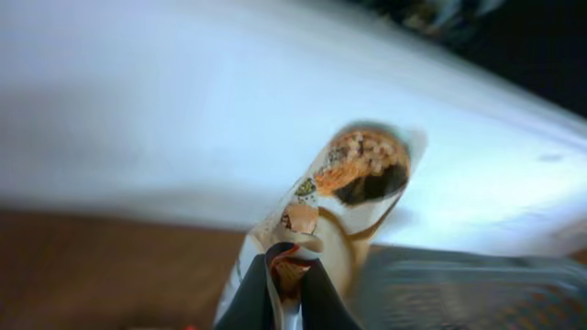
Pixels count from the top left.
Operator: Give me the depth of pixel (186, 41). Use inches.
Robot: 12.0 in.
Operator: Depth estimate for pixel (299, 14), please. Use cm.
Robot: 31.3 cm.
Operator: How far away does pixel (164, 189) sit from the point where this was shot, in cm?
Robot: 45.3 cm.
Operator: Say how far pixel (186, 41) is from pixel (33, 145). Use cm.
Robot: 24.1 cm.
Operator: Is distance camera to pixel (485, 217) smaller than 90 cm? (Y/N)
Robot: Y.
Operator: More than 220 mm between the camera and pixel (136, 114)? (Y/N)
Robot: Y.
